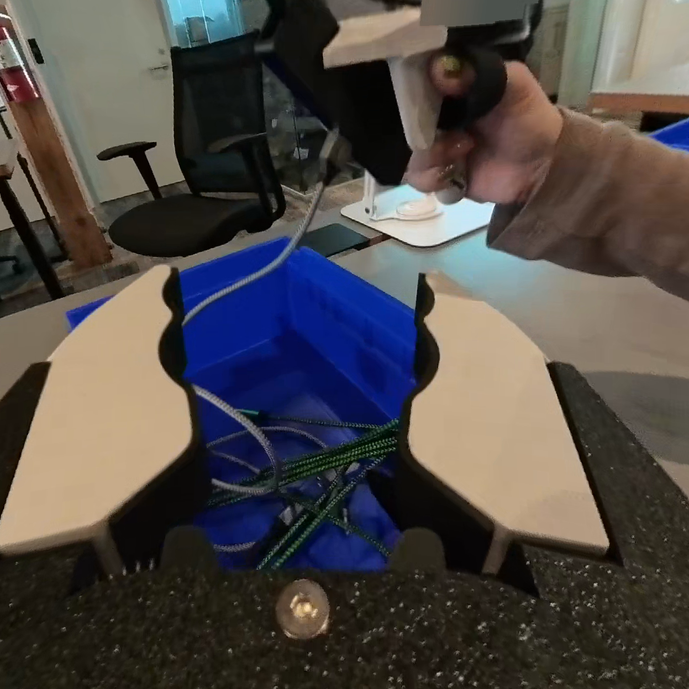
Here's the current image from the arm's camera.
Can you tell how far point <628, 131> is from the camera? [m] Somewhere near 0.257 metres.
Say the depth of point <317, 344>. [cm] Somewhere near 44.2 centimetres.
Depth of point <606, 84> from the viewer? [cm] 383.2 centimetres from the camera.
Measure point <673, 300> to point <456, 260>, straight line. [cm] It comes to 21.8 centimetres.
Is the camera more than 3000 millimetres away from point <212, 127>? No.
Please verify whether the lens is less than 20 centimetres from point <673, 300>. No.
